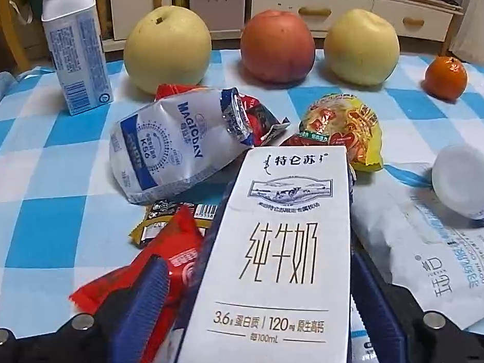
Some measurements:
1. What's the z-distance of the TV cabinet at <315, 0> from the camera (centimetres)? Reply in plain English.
The estimated depth of the TV cabinet at <315, 0> from the camera is 117.2 centimetres.
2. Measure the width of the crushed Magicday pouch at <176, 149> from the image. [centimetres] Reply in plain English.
For the crushed Magicday pouch at <176, 149>, the width is 5.5 centimetres.
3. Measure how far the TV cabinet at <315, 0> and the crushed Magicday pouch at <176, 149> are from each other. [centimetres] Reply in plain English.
The TV cabinet at <315, 0> and the crushed Magicday pouch at <176, 149> sit about 126.4 centimetres from each other.
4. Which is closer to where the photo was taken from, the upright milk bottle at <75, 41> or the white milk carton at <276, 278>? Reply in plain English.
Between the upright milk bottle at <75, 41> and the white milk carton at <276, 278>, the lens is nearest to the white milk carton.
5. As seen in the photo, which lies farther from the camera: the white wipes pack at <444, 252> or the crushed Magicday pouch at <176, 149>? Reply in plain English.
In terms of distance to the camera, between the white wipes pack at <444, 252> and the crushed Magicday pouch at <176, 149> the larger belongs to the crushed Magicday pouch.
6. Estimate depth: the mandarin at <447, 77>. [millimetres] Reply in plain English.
The estimated depth of the mandarin at <447, 77> from the camera is 299 millimetres.
